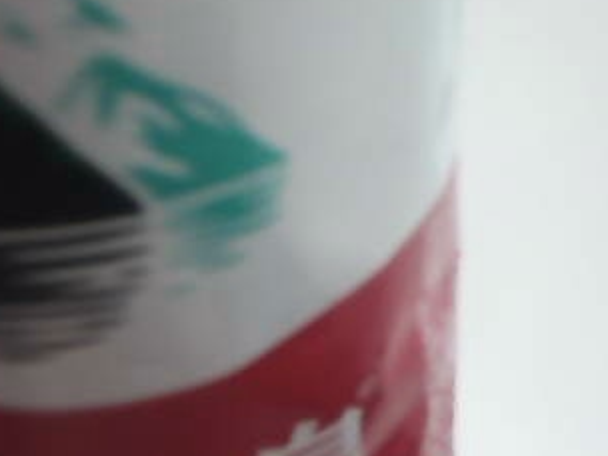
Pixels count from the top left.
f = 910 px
Prompt: Looking at this photo, what's the depth of pixel (x=607, y=61)? Tell me briefly.
Response: Maybe 0.283 m.

Prompt: Looking at this photo, what's the depth of pixel (x=583, y=435)? Tell me briefly.
Response: Maybe 0.171 m.

Prompt: Looking at this photo, what's the depth of pixel (x=517, y=245)? Tell me briefly.
Response: Maybe 0.216 m.

Prompt: Looking at this photo, what's the depth of pixel (x=577, y=107)? Tell me briefly.
Response: Maybe 0.263 m.

Prompt: Looking at this photo, what's the depth of pixel (x=471, y=45)? Tell me briefly.
Response: Maybe 0.301 m.

Prompt: Looking at this photo, what's the depth of pixel (x=567, y=239)? Tell me briefly.
Response: Maybe 0.216 m.

Prompt: So how far away from us is pixel (x=559, y=15) in this picture? Tell me briefly.
Response: It's about 0.311 m away.

Prompt: What's the length of the vector from pixel (x=577, y=107) to pixel (x=517, y=245)? Tell me briefly.
Response: ~0.068 m

